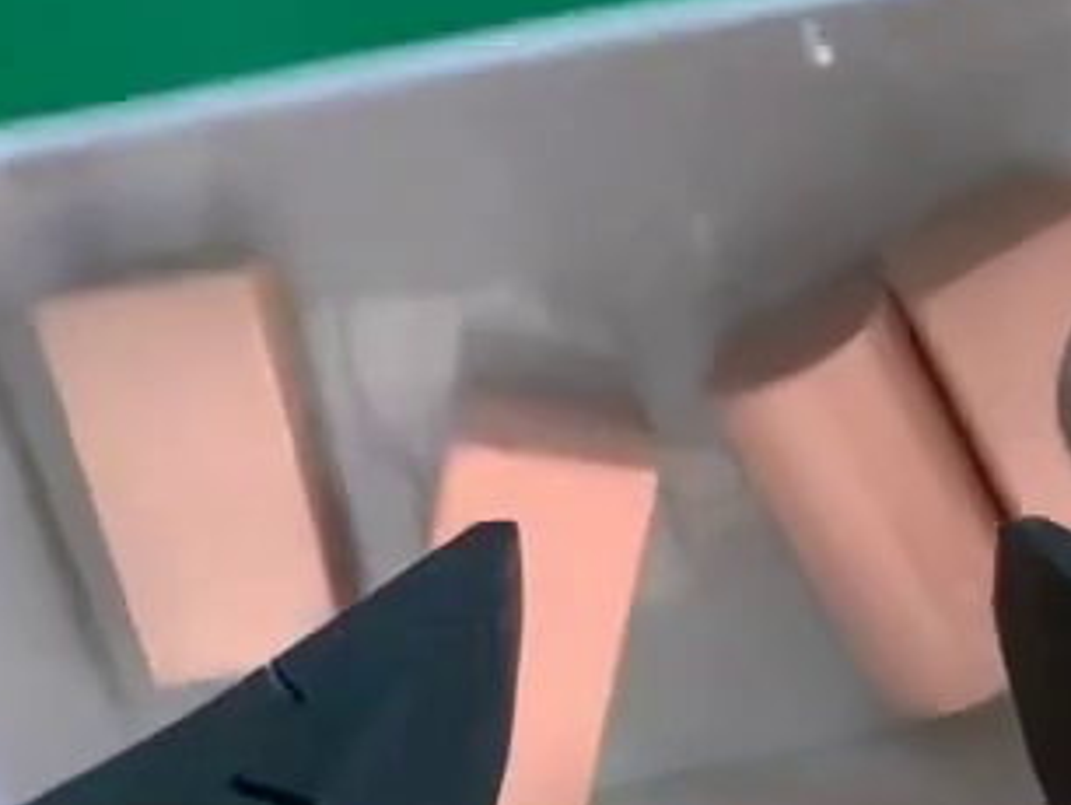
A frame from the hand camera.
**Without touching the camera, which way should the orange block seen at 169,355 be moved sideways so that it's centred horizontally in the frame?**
right

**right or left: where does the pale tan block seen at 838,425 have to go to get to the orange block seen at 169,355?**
left

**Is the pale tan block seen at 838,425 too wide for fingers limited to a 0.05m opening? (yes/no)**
no

